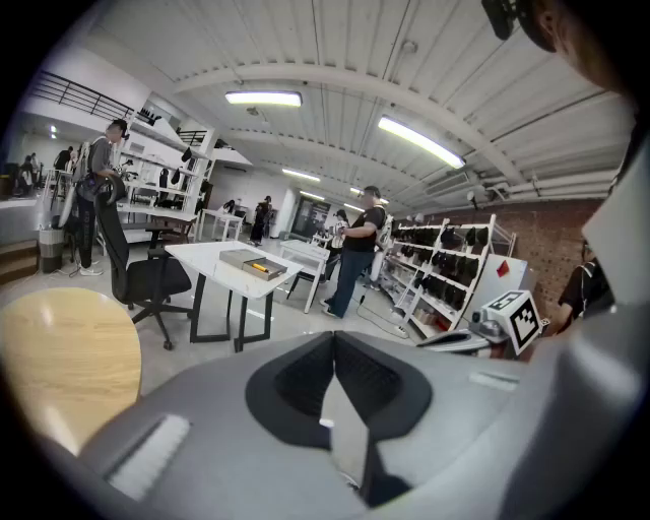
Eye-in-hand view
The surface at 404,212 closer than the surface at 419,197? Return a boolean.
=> false
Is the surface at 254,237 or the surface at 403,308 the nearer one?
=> surface at 403,308
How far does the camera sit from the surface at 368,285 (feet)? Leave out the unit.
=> 13.4
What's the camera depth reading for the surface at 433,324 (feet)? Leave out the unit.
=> 7.4
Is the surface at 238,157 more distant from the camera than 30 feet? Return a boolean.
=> false
